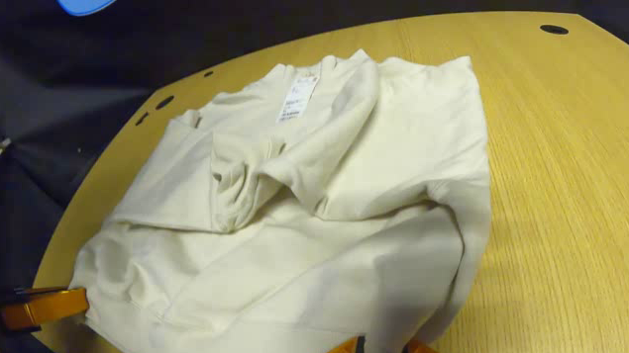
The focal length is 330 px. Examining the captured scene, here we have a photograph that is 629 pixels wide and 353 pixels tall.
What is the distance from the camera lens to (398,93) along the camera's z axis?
359 mm

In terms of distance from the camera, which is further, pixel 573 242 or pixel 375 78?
pixel 375 78

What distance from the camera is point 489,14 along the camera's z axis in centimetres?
52.9

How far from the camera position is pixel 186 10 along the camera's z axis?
565 mm

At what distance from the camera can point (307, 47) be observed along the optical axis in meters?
0.619

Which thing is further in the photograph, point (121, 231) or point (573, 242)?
point (121, 231)

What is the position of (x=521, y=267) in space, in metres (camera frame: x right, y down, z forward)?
(0.138, 0.068, 0.172)

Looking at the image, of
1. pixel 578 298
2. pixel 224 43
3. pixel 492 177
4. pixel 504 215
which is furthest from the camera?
pixel 224 43

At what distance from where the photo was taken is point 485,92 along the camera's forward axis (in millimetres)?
329

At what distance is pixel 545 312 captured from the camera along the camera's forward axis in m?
0.142

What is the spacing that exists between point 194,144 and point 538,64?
0.499 meters

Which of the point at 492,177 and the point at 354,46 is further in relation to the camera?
the point at 354,46

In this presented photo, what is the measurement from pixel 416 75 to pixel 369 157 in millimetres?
170

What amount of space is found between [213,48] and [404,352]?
0.775 meters

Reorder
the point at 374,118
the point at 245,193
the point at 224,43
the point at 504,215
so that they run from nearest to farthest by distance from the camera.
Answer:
the point at 504,215 < the point at 245,193 < the point at 374,118 < the point at 224,43

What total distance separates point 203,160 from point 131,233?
0.444 feet

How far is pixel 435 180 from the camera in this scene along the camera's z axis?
9.33 inches

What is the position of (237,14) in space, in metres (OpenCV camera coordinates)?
(-0.187, -0.407, 0.605)

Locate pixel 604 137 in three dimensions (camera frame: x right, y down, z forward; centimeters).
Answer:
(28.2, -5.5, 21.5)

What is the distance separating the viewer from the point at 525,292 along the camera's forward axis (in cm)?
15.9

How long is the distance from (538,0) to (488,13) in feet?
0.448

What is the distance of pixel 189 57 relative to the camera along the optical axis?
0.697 m

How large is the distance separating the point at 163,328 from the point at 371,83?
0.349 m
